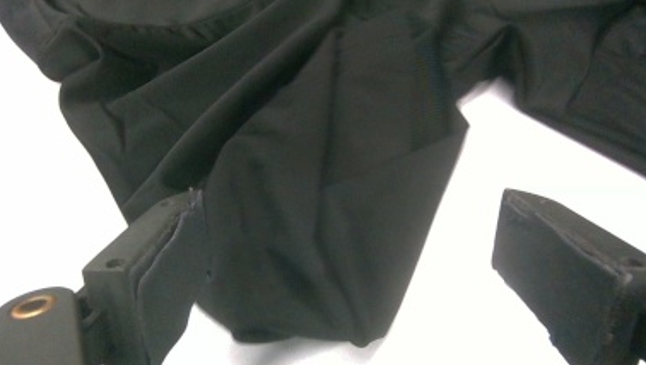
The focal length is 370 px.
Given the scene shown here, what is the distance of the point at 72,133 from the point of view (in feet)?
0.585

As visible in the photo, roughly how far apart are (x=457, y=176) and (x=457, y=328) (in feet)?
0.274

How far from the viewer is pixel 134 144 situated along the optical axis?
0.178 meters

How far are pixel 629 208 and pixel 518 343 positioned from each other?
110mm

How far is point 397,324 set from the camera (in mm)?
149

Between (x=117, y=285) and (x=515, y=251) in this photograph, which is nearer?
(x=117, y=285)

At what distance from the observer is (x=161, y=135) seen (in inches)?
7.19

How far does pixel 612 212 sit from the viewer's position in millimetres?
197

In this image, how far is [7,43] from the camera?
0.212 metres

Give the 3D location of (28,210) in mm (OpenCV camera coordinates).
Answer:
(-128, 12, 156)

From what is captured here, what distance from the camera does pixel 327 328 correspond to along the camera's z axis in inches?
5.65

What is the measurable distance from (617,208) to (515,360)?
11.2cm

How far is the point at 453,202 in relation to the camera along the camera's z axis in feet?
0.627

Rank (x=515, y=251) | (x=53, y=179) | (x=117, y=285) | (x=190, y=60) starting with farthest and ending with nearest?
(x=190, y=60) > (x=53, y=179) > (x=515, y=251) > (x=117, y=285)

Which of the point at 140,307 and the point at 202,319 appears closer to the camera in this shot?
the point at 140,307

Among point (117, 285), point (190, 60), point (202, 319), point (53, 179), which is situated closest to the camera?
point (117, 285)

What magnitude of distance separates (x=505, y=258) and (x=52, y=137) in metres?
0.203

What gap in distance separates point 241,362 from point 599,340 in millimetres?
110

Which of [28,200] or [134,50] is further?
[134,50]

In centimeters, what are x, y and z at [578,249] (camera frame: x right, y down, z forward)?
(4.7, 1.3, 6.9)

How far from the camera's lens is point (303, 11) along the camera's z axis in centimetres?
24.4

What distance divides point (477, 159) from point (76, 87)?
0.705ft

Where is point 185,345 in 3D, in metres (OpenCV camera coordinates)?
(-0.051, 0.061, 0.135)
